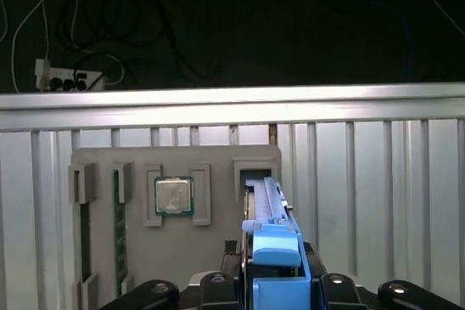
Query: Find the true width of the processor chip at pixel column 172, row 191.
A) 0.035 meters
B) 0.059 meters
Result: A
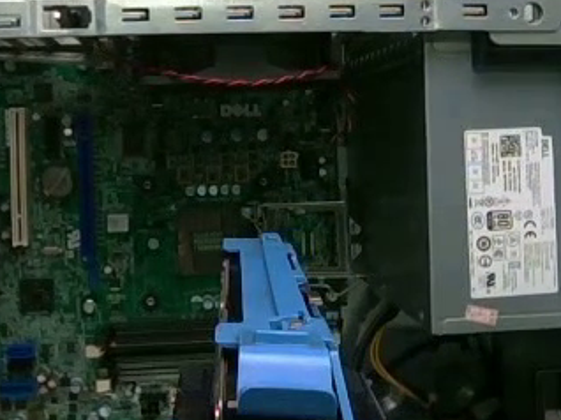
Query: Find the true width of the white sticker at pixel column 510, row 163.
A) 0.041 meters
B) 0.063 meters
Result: A
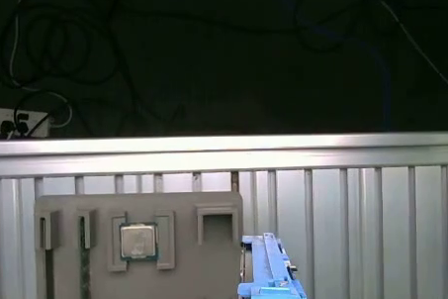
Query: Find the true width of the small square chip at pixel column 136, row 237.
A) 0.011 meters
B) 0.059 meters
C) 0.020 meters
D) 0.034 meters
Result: D
